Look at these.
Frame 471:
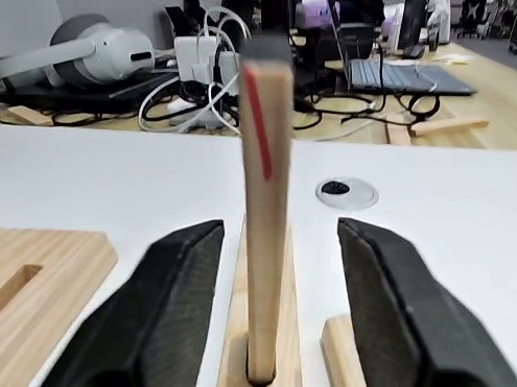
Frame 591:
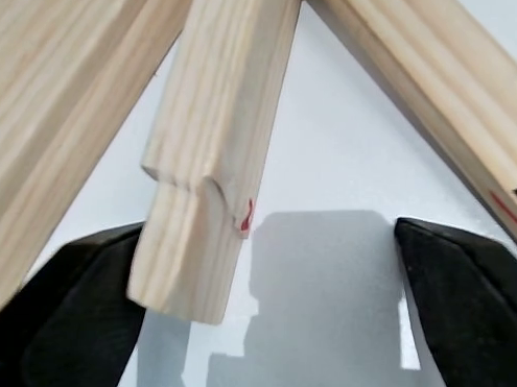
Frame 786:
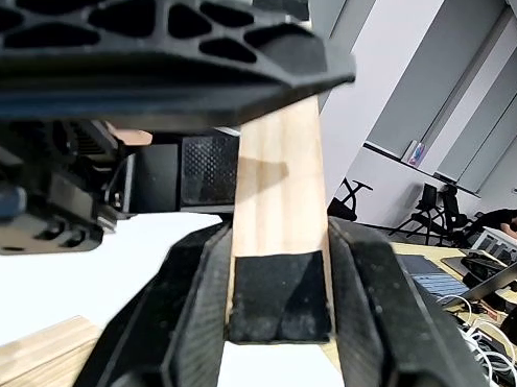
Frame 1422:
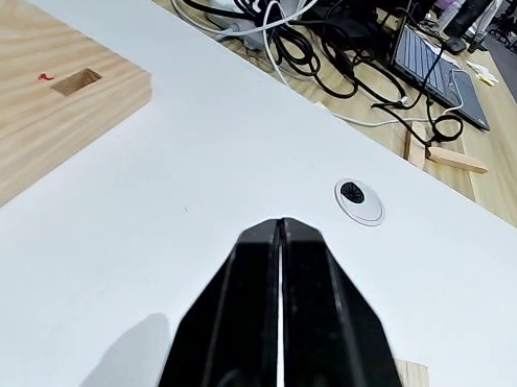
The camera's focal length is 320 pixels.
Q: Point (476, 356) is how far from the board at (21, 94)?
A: 14.5 in
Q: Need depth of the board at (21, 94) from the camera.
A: 7.9 in
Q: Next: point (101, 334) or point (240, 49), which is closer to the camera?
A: point (101, 334)
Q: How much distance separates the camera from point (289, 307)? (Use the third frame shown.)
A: 3.3 in
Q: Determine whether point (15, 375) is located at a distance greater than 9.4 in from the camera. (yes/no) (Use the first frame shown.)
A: no
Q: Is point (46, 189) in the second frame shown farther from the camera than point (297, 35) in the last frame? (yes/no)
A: no
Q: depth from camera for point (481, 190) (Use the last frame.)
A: 17.5 in
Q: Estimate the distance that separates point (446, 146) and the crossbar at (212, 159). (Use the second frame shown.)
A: 2.8 in
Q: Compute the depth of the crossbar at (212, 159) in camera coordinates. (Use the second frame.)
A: 3.0 in
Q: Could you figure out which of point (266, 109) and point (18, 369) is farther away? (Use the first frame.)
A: point (18, 369)
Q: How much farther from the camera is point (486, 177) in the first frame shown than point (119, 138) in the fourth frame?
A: 2.4 in
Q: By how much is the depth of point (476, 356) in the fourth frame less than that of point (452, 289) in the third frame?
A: 28.2 in
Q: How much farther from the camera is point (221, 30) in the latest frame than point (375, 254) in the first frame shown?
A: 13.8 in
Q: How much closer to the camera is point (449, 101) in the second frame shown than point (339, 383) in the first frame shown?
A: 1.7 in
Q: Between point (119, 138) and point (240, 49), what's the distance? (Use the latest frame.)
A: 9.5 in
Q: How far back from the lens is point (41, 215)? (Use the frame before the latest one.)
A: 3.4 in
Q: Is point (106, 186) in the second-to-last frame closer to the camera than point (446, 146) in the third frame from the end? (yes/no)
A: no
